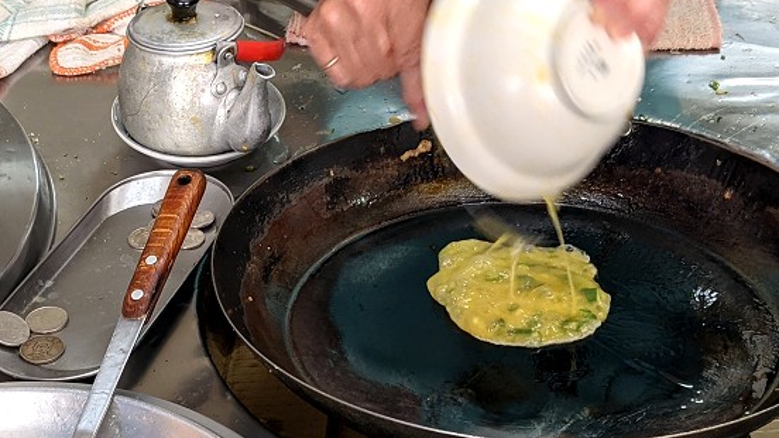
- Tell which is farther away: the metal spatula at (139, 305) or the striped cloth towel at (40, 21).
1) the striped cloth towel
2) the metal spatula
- 1
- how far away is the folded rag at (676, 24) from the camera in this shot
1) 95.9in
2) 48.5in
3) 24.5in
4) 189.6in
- 2
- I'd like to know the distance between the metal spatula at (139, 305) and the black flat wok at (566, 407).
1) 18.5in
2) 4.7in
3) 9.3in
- 3
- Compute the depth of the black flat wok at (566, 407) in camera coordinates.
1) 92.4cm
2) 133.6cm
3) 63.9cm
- 1
